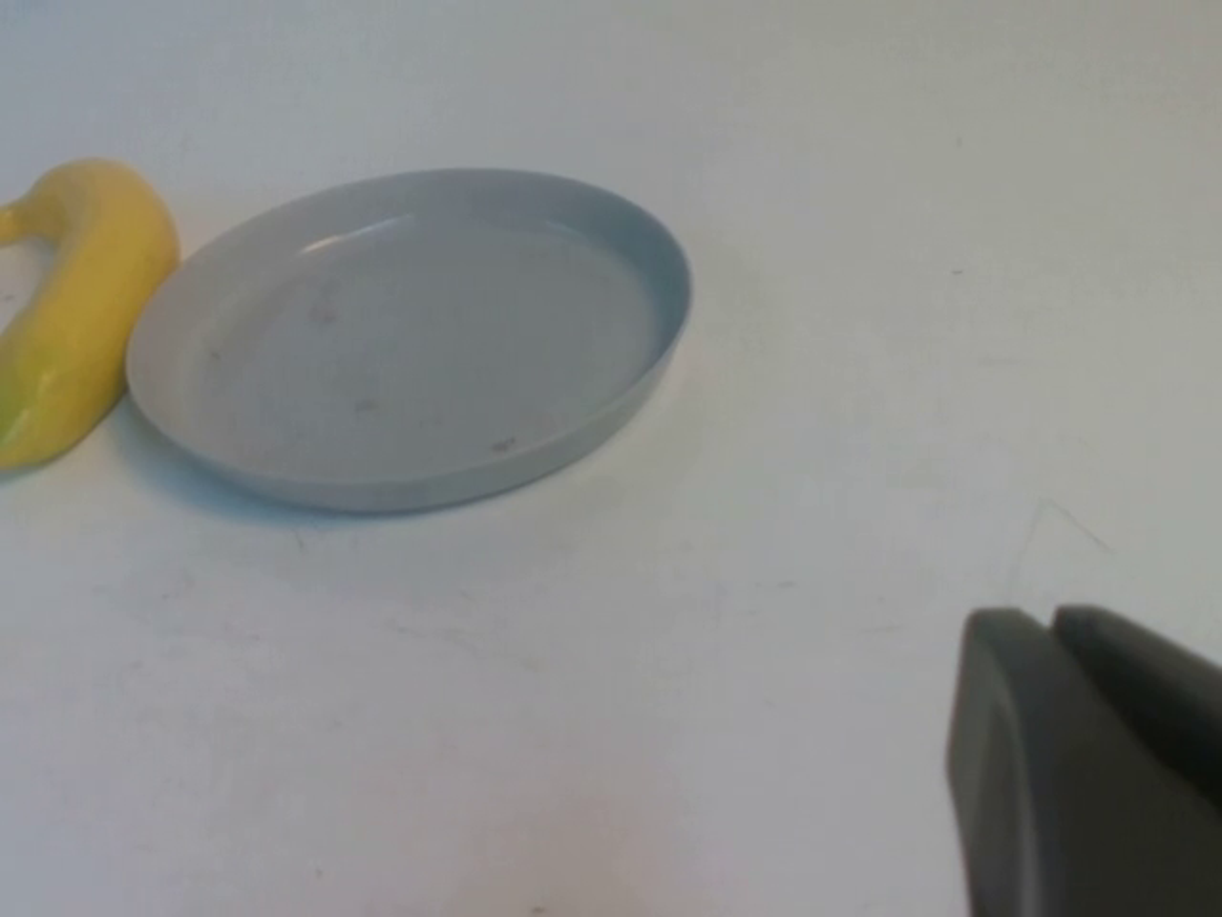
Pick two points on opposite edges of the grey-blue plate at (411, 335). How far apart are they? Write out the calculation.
Actual span ≈ 18.9 cm
Opposite edges: (127, 371), (686, 315)
Span in pixels = √((686 - 127)² + (371 - 315)²) = 562 px
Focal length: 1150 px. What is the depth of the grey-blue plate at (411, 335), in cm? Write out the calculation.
Distance = focal length × actual span / span in pixels = 1150 × 18.9 / 562 = 38.7 cm
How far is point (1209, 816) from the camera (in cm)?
7.8
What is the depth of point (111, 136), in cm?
58.5
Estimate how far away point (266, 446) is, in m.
0.378
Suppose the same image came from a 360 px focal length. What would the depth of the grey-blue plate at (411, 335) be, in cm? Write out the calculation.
Distance = focal length × actual span / span in pixels = 360 × 18.9 / 562 = 12.1 cm
